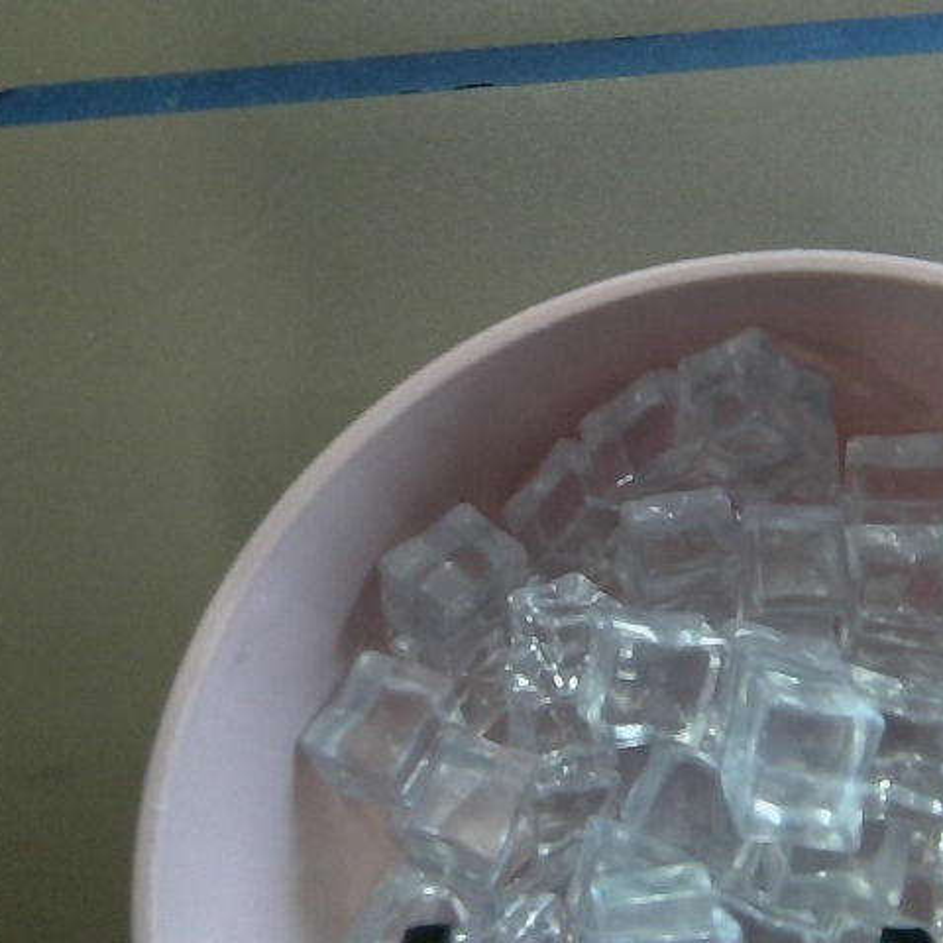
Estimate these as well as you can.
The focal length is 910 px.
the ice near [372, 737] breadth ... 0.9 inches.
